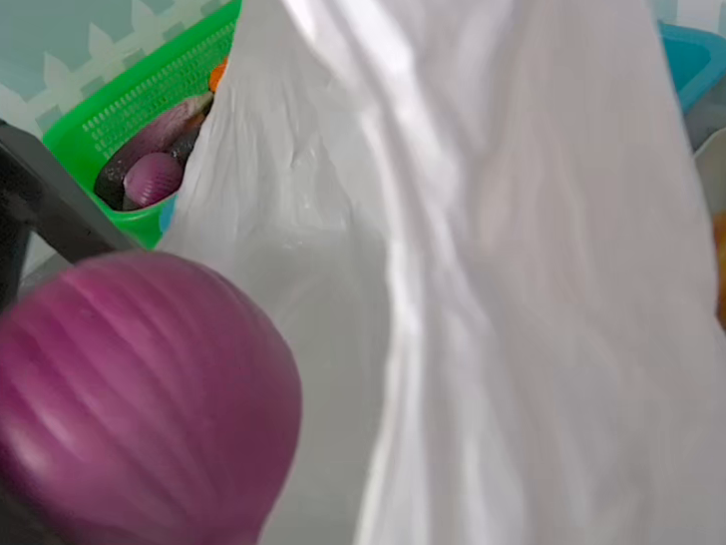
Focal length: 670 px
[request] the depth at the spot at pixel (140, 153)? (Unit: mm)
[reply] 677 mm
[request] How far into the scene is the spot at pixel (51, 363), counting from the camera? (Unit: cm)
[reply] 9.4 cm
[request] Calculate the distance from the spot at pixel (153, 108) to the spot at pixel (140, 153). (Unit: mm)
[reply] 86 mm
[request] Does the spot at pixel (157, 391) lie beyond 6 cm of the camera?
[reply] yes
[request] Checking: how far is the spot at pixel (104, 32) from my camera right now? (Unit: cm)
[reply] 72.4 cm
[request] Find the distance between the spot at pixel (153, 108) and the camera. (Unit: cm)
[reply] 73.9 cm
